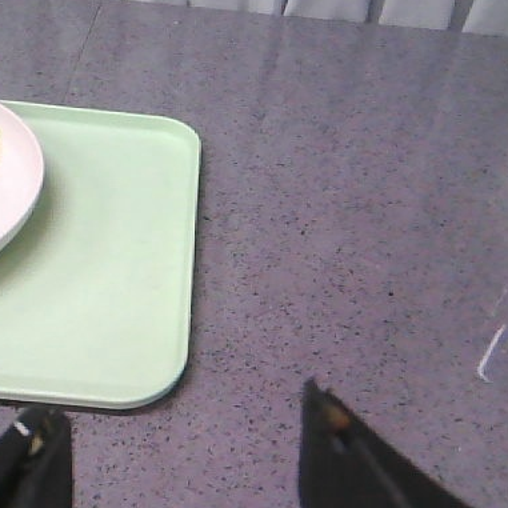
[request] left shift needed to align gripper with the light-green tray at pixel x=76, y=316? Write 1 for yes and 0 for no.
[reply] 1
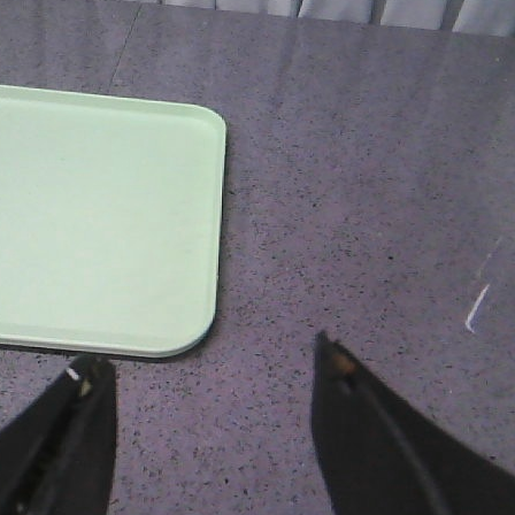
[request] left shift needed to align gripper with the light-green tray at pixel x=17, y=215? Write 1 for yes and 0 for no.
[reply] 1
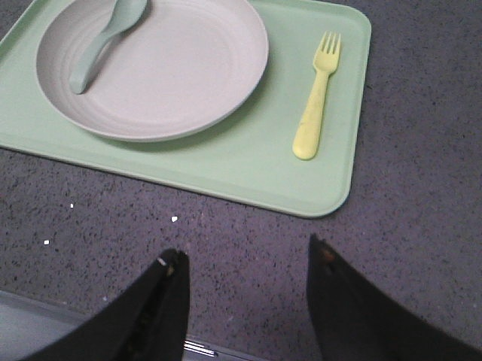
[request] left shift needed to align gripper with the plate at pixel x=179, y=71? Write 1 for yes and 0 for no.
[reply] 1
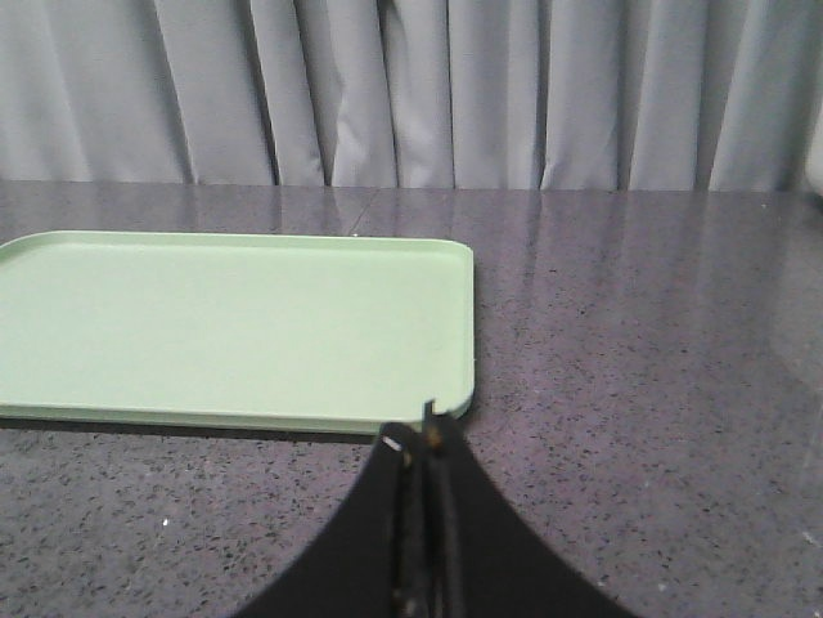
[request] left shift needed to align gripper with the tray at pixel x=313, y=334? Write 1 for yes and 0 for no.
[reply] 1
